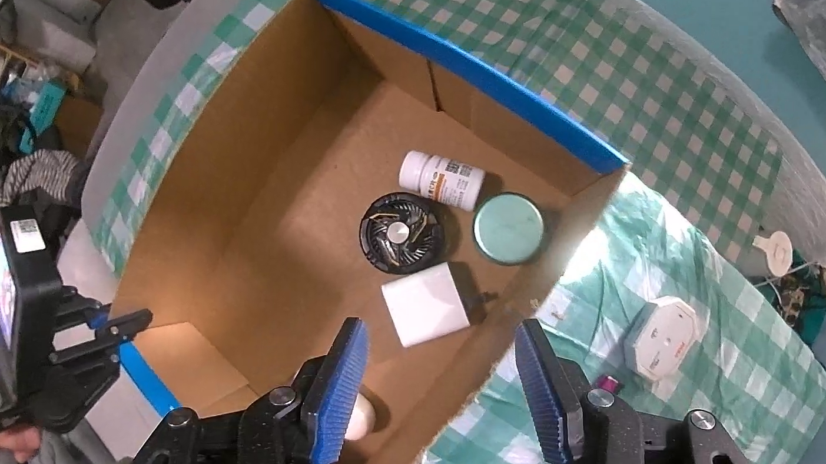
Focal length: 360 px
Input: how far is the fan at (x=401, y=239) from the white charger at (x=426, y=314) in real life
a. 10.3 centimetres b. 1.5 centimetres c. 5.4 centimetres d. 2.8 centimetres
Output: c
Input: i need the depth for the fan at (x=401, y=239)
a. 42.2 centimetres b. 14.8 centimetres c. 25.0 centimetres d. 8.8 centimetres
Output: c
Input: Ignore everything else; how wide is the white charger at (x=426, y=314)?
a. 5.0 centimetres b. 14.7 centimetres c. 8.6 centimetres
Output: a
